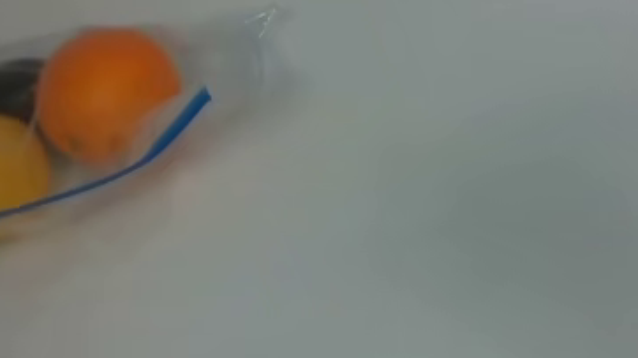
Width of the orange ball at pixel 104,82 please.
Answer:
About 3.0 in
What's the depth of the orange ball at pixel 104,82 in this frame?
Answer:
About 21.8 in
